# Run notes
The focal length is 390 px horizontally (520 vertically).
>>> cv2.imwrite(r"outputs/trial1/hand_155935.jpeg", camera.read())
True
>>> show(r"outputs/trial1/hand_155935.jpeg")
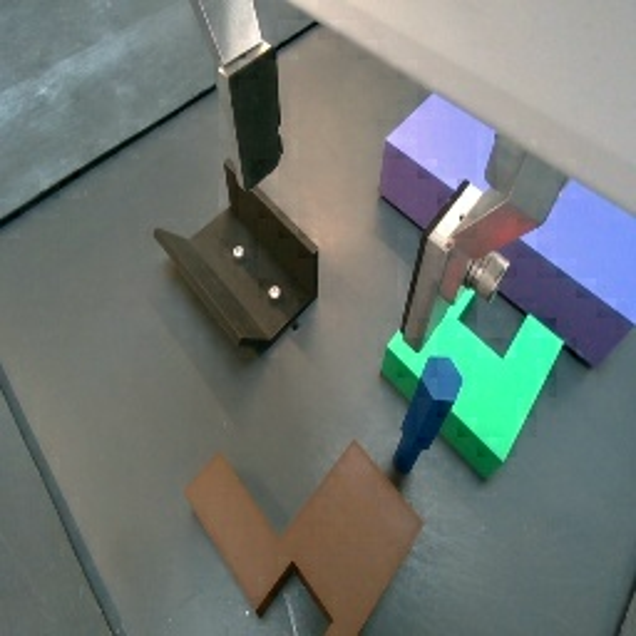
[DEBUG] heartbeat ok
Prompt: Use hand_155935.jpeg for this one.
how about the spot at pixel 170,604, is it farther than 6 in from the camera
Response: Yes

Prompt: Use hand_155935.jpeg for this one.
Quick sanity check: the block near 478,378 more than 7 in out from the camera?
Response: Yes

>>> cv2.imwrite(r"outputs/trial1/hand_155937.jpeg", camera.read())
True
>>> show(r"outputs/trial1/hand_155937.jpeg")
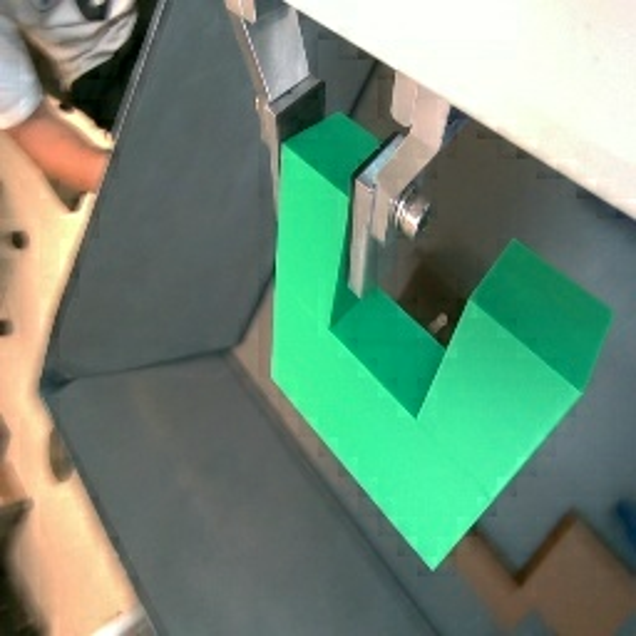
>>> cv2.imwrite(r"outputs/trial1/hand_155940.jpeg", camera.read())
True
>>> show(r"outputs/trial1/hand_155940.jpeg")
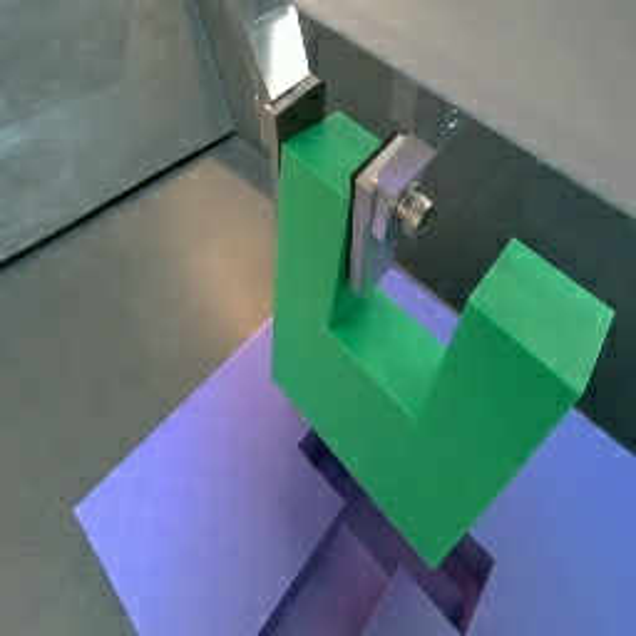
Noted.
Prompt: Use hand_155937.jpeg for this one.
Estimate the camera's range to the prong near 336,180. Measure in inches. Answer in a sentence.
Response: The prong near 336,180 appears at a camera distance of 4.8 in.

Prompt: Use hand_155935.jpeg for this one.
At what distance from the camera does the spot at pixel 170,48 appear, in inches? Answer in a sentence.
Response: The z-distance from the camera to the spot at pixel 170,48 is 18.0 in.

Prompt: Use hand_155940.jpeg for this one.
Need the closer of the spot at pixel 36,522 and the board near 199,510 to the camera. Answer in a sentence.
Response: Looking at the spot at pixel 36,522 and the board near 199,510, the camera sits closer to the board near 199,510.

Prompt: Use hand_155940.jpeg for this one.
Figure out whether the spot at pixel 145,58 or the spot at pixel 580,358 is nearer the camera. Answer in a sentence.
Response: Of the spot at pixel 580,358 and the spot at pixel 145,58, the lower depth value goes to the spot at pixel 580,358.

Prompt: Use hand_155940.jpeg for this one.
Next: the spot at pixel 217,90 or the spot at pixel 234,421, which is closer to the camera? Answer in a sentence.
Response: Of the two, the spot at pixel 217,90 and the spot at pixel 234,421, the one nearest the camera is the spot at pixel 234,421.

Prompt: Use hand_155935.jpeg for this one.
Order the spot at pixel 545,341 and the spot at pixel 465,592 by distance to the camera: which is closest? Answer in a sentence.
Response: The spot at pixel 545,341 and the spot at pixel 465,592 differ in depth, and the closer of them is the spot at pixel 465,592.

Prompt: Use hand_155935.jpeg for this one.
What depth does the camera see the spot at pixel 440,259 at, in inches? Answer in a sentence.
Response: As far as I can tell, the spot at pixel 440,259 is 4.4 in from the camera.

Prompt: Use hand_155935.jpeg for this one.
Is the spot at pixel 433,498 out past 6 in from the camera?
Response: Yes

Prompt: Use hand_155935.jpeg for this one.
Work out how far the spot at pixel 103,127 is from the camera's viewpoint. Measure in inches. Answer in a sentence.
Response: Seen from the camera, the spot at pixel 103,127 lies at a depth of 16.6 in.

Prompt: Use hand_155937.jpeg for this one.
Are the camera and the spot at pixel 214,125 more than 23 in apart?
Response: No

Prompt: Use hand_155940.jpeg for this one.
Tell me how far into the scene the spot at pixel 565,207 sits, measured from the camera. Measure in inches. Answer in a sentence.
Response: From where the picture was taken, the spot at pixel 565,207 is about 10.7 in away.

